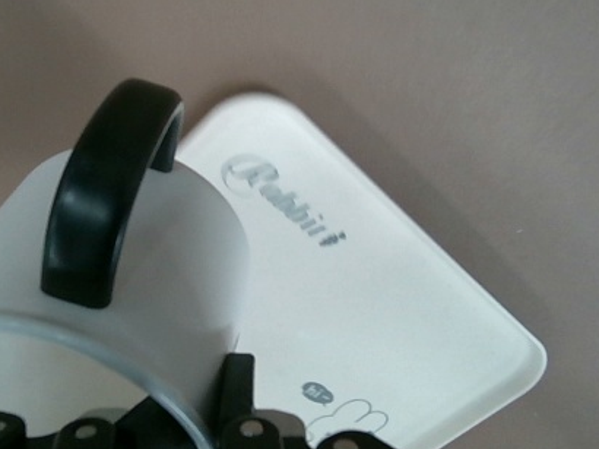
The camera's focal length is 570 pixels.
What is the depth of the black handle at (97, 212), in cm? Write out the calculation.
Physical size ≈ 5.6 cm
Opposite edges: (58, 297), (156, 85)
Apparent size = √((156 - 58)² + (297 - 85)²) = 234 px
Depth = focal length · physical size / apparent size = 570 · 5.6 / 234 = 13.6 cm
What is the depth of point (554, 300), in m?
0.383
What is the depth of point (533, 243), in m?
0.361
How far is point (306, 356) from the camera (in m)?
0.394
